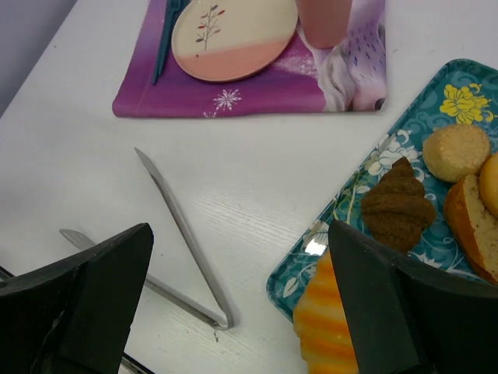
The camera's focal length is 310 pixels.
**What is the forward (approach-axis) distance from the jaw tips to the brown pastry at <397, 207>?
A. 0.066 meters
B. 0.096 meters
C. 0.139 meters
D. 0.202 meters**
B

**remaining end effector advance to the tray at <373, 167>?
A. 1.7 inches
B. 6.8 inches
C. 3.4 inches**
B

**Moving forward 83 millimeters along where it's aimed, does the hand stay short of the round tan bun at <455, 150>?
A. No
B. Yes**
B

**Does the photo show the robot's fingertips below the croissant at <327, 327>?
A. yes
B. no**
B

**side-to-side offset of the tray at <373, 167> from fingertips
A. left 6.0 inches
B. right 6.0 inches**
B

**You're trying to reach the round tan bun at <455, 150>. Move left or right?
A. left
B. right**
B

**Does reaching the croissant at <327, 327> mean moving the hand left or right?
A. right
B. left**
A

